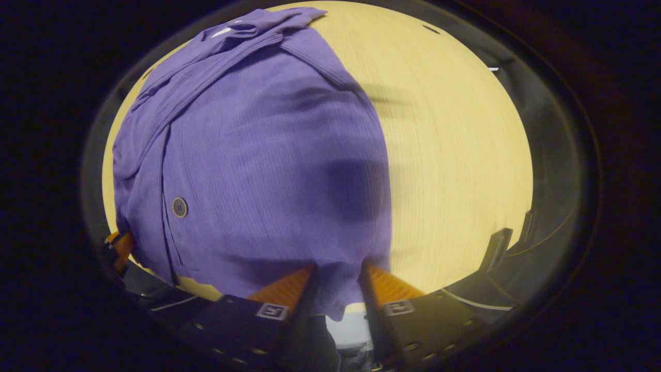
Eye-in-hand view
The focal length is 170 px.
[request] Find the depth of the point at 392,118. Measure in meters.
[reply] 0.118 m
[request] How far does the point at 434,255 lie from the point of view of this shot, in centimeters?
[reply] 13.0 cm
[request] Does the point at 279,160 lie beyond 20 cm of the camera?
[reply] no
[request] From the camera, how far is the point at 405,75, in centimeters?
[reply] 11.6 cm
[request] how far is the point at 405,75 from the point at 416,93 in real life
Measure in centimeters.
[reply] 2.8 cm
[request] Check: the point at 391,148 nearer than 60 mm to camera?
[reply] no
